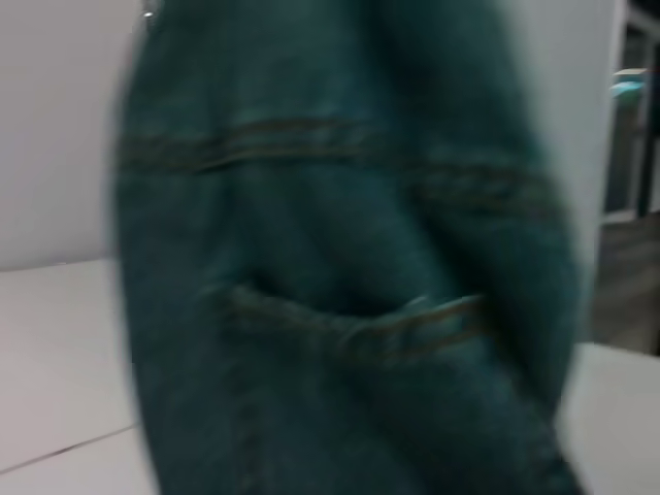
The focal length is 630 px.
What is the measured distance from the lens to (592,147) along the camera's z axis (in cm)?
72.6

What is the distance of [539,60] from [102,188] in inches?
28.56

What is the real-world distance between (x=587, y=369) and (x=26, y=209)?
81.7cm

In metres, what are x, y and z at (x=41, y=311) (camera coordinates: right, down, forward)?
(-0.327, 0.071, 0.737)

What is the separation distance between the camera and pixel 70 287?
34.11 inches

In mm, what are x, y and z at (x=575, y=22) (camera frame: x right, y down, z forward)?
(269, -244, 676)

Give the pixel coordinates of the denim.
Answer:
[340,310]

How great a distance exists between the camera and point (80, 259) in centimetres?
105.5

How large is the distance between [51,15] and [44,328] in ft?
1.793

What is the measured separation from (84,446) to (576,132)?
0.578 metres

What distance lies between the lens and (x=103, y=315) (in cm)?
73.1

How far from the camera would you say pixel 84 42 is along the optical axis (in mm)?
1020

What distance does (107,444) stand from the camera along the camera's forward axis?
1.370ft

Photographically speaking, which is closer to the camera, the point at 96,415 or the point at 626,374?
the point at 96,415

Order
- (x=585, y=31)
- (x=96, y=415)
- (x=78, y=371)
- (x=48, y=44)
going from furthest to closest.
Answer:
(x=48, y=44), (x=585, y=31), (x=78, y=371), (x=96, y=415)

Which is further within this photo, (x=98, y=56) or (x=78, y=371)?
(x=98, y=56)

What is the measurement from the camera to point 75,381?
0.529 m

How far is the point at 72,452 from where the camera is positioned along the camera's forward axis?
16.03 inches
